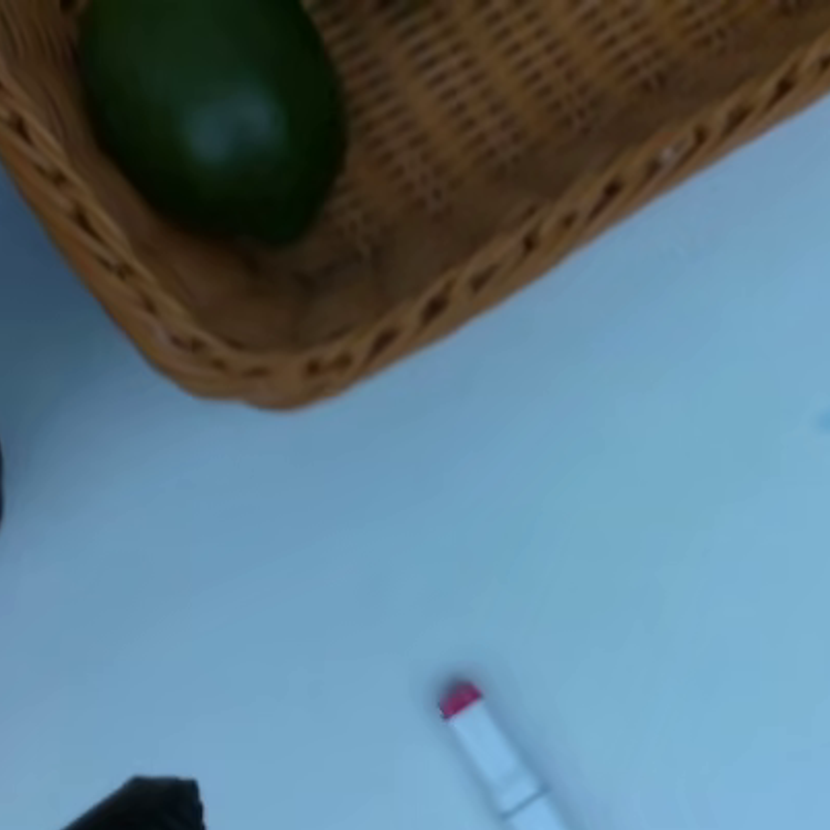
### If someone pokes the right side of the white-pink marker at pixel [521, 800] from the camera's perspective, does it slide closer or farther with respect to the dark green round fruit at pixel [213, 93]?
closer

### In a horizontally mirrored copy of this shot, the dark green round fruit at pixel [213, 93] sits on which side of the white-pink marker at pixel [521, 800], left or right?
right

